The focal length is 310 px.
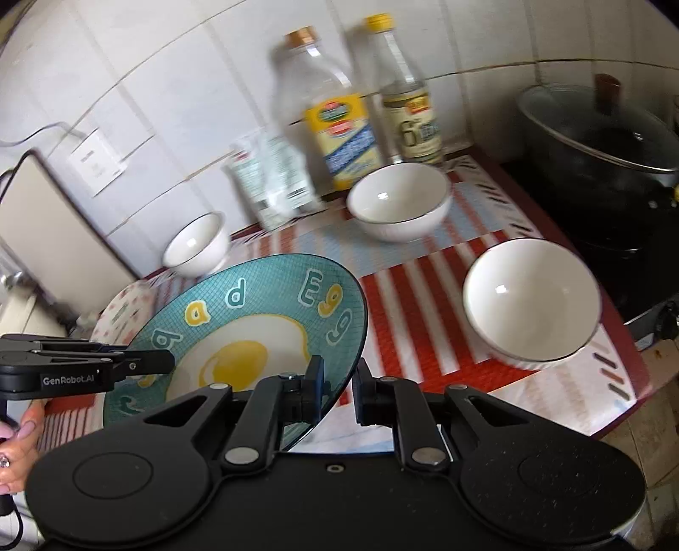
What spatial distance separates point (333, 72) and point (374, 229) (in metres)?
0.21

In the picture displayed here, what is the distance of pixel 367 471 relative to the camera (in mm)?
54

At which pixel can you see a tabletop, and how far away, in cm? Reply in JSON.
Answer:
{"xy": [408, 293], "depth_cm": 32.8}

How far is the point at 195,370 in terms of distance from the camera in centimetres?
21.1

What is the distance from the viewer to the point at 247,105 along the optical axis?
374 mm

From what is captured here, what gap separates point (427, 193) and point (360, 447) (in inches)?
11.40

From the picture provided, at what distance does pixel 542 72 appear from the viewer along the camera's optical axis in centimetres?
33.8

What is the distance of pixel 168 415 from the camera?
0.238 feet

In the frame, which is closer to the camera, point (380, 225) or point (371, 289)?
point (380, 225)

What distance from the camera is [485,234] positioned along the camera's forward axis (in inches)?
13.22

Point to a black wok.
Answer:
[603, 144]

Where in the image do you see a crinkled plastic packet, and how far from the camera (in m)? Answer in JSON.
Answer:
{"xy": [272, 178], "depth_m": 0.434}

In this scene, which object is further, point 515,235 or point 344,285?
point 515,235

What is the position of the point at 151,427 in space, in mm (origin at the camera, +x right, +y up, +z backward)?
(-43, -32, -60)

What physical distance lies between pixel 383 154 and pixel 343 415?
358 mm

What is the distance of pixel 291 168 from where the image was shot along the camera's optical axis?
1.407 ft

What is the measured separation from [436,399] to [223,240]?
42.5 cm

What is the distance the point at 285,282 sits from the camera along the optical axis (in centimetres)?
22.5

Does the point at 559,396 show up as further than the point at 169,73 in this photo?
No

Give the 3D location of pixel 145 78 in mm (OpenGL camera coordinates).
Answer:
(-264, 302, -303)
